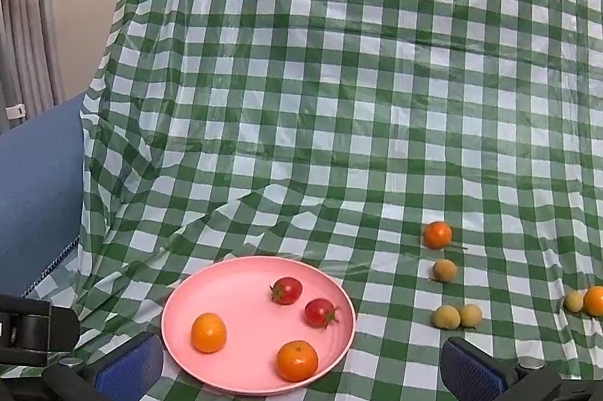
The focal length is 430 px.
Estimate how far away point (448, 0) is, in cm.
62.0
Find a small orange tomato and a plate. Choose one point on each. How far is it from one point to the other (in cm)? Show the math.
Small orange tomato: pixel (295, 361), depth ≈ 37.2 cm
Plate: pixel (235, 289), depth ≈ 48.7 cm
Gap in the image plane ≈ 8.7 cm
Depth gap = 48.7 - 37.2 = 11.5 cm
Straight-line distance = sqrt(gap in the image plane^2 + depth gap^2) = sqrt(8.7^2 + 11.5^2) = 14.4 cm
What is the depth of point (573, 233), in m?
0.534
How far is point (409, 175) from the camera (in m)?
0.651
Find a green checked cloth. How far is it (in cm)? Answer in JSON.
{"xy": [305, 98], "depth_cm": 68.3}
